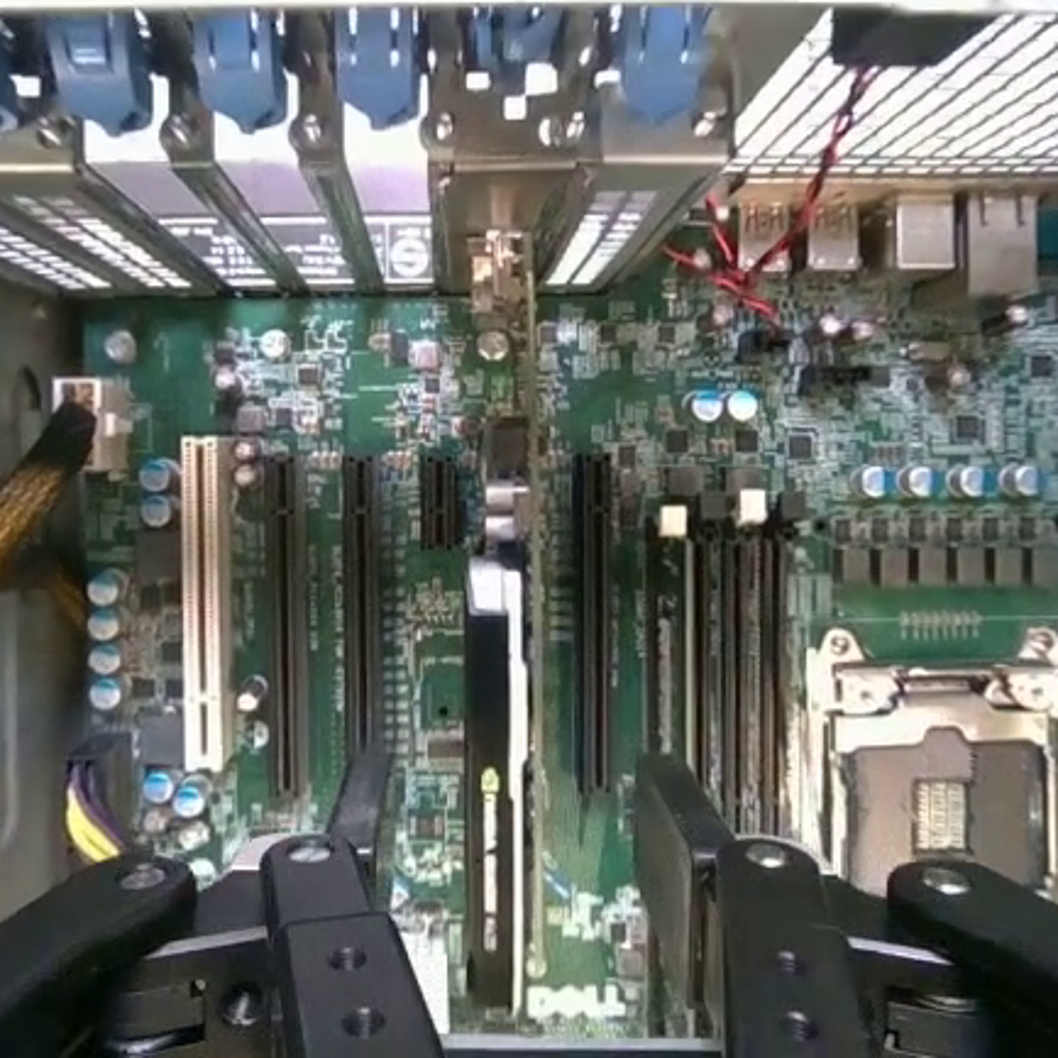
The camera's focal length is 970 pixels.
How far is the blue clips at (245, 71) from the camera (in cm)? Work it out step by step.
Actual span ≈ 1.2 cm
Edge pixels: (198, 77), (281, 67)
Span in pixels = √((281 - 198)² + (77 - 67)²) = 84 px
Distance = focal length × actual span / span in pixels = 970 × 1.2 / 84 = 13.9 cm
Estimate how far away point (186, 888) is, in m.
0.102
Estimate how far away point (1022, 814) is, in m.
0.259
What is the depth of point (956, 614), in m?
0.259
